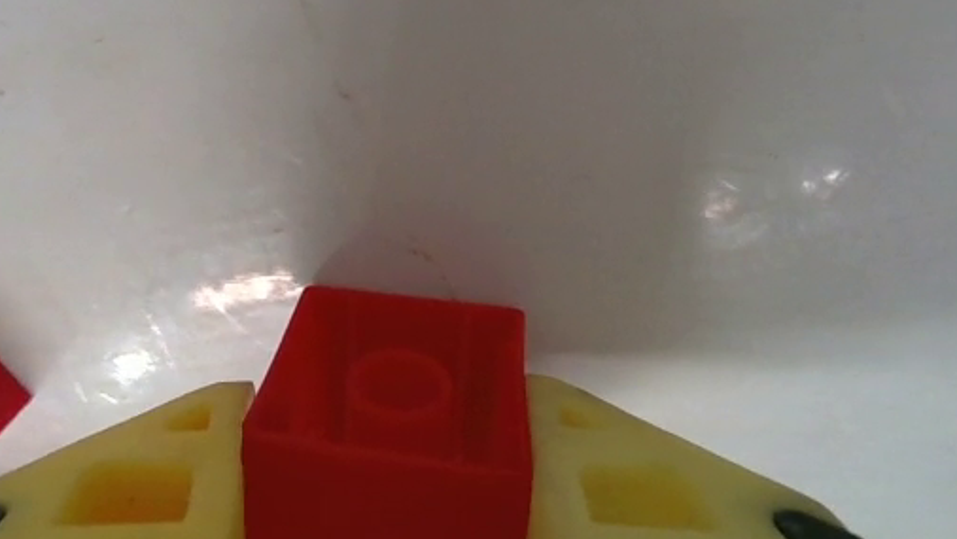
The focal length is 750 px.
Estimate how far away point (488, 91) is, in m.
0.09
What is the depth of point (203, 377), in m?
0.12
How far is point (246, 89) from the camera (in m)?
0.10
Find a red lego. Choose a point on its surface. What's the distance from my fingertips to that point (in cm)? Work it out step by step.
Where the fingertips would meet: pixel (387, 428), depth: about 9.4 cm
Red lego: pixel (386, 441), depth: about 8.0 cm
Ahead = object depth - fingertip depth = 8.0 - 9.4 = -1.4 cm
Right of the fingertips: about 0.0 cm
Down from the fingertips: about -0.3 cm
Straight-line distance = sqrt(ahead^2 + right^2 + down^2) = sqrt((-1.4)^2 + 0.0^2 + (-0.3)^2) = 1.4 cm
